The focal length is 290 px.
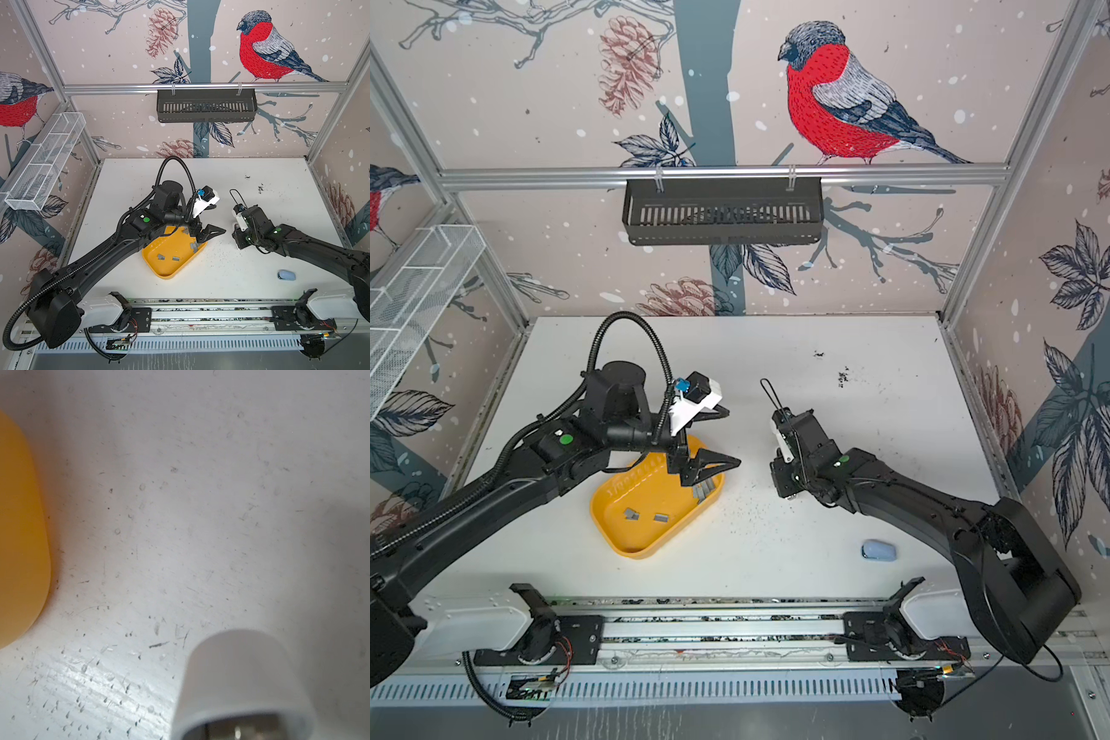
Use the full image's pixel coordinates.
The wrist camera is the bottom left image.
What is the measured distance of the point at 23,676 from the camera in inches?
7.42

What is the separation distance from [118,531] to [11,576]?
5.6 cm

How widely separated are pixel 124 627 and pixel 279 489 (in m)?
0.115

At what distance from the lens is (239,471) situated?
0.540 ft

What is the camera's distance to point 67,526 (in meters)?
0.193

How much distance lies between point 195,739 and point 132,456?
0.154 meters

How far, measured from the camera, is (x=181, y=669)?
0.160 m

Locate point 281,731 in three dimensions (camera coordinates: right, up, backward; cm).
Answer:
(2.6, -4.4, -7.4)

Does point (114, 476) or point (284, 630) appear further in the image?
point (114, 476)

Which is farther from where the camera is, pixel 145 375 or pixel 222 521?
pixel 145 375

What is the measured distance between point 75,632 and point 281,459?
0.496 ft

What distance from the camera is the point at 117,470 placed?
0.617 ft

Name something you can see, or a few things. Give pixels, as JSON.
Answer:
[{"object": "stapler", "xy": [242, 689]}]

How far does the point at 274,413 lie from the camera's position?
0.535 ft

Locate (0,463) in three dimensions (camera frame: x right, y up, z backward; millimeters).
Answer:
(-88, 42, -161)

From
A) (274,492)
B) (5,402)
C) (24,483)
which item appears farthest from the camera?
(5,402)

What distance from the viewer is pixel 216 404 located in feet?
0.573

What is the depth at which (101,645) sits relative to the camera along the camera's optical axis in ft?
0.578
